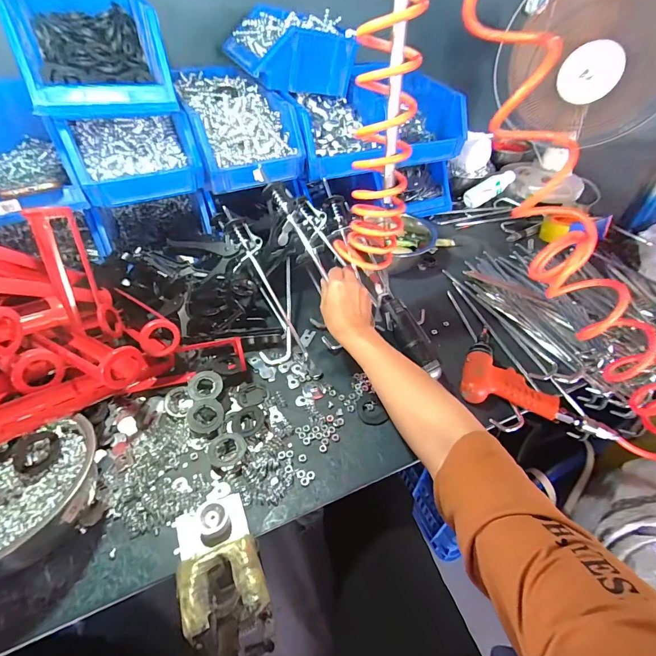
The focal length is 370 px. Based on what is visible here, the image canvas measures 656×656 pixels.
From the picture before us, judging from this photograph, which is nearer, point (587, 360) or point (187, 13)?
point (587, 360)

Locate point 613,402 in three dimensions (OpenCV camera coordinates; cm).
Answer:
(47.2, 12.4, 58.2)

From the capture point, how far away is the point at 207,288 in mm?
691

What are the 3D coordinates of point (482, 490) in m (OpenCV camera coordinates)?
(0.137, 0.144, 0.314)

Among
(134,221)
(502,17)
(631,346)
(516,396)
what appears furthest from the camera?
(502,17)

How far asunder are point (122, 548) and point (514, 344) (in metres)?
0.662

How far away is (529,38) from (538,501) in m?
0.444

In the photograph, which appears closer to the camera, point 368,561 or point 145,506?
point 145,506

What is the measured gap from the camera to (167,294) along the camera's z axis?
2.159ft

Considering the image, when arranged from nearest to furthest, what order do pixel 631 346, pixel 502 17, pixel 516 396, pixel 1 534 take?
pixel 1 534 < pixel 516 396 < pixel 631 346 < pixel 502 17

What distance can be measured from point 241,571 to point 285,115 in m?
0.780

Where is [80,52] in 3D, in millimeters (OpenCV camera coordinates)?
(-432, -480, 670)

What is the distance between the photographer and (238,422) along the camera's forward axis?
515 mm

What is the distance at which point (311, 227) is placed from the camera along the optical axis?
672 millimetres

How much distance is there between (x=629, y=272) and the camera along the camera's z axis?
83.8cm

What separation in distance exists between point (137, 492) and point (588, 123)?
4.784ft

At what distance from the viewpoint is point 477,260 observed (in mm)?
849

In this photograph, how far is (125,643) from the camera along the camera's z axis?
1.820 ft

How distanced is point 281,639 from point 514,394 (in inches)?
29.39

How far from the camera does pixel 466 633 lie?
0.476 metres

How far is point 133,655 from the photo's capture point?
0.559m

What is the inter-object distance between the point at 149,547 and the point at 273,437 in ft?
0.601

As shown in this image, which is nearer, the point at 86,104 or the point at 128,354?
the point at 128,354
